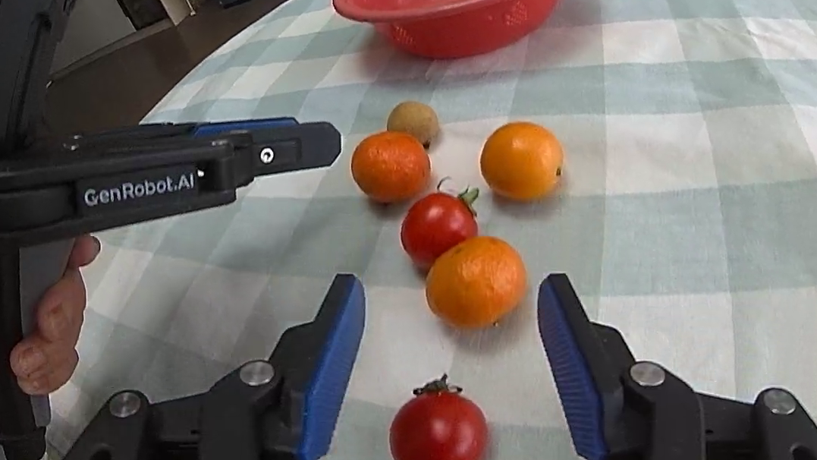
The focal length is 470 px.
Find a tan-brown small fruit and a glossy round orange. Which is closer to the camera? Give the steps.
Tan-brown small fruit: pixel (416, 118), depth ≈ 25.3 cm
Glossy round orange: pixel (479, 279), depth ≈ 15.8 cm
Compare the depths: 15.8 < 25.3
Closer to the camera: glossy round orange
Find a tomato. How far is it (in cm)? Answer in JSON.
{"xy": [437, 433], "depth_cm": 12.5}
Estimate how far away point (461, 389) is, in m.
0.15
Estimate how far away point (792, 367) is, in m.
0.12
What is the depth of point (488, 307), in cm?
15.6
